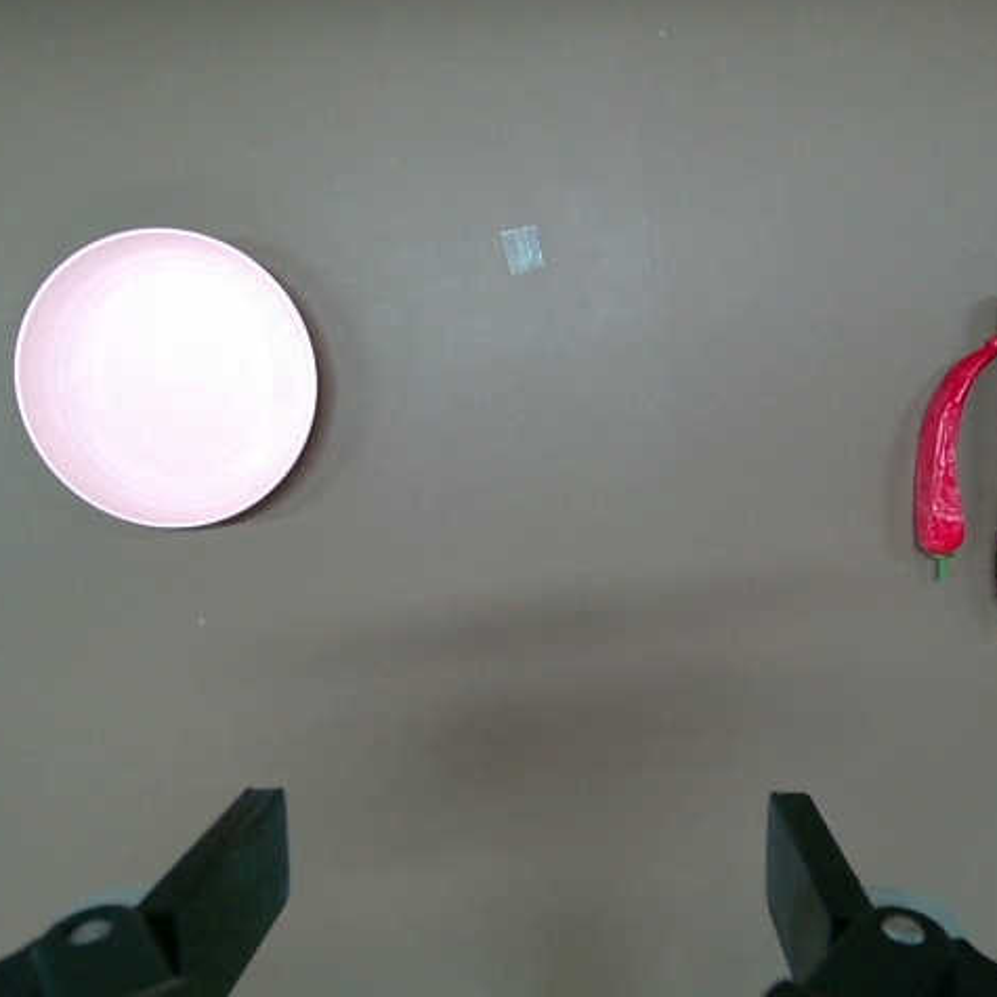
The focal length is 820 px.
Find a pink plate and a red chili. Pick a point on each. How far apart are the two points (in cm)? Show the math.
Pink plate: at (166, 383), depth ~ 55.3 cm
Red chili: at (941, 525), depth ~ 57.2 cm
Offset across the image ~ 54.6 cm
Depth offset = 57.2 - 55.3 = 1.9 cm
Distance = sqrt(offset across the image**2 + depth offset**2) = sqrt(54.6**2 + 1.9**2) = 54.6 cm
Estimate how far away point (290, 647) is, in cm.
58.4
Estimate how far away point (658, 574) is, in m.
0.588
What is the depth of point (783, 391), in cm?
57.8
